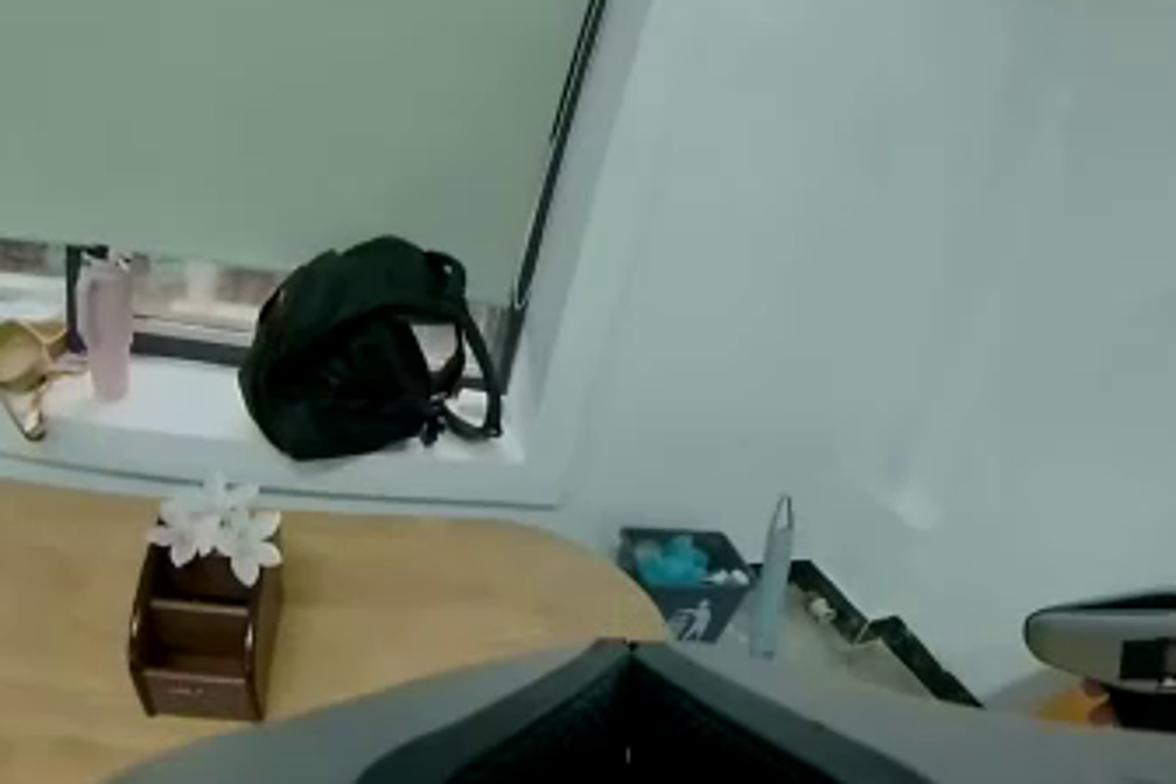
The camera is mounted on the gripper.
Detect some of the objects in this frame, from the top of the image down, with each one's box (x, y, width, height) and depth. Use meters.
black backpack: [238, 238, 266, 220]; 0.757 m
white flower: [147, 472, 133, 112]; 0.378 m
brown wooden box: [126, 546, 158, 175]; 0.348 m

